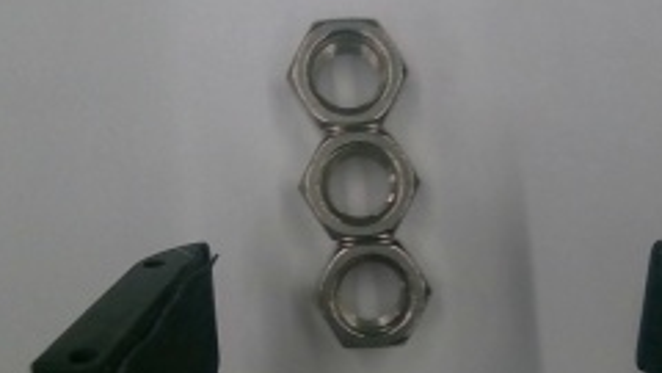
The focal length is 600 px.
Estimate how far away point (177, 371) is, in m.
0.079
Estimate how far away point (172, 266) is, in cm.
8.5
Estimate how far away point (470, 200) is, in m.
0.127
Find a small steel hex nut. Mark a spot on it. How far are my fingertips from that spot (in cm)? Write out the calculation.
Where the fingertips would meet: pixel (421, 272), depth ≈ 11.2 cm
Small steel hex nut: pixel (340, 37), depth ≈ 11.6 cm
Forward = object depth − fingertip depth = 11.6 − 11.2 = 0.4 cm
Right of the fingertips ≈ -1.5 cm
Down from the fingertips ≈ -4.5 cm
Distance = √(forward² + right² + down²) = √(0.4² + (-1.5)² + (-4.5)²) = 4.8 cm
